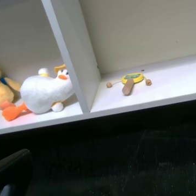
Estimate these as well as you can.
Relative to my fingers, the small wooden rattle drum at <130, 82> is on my right.
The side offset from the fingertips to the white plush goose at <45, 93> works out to 0.14 m to the left.
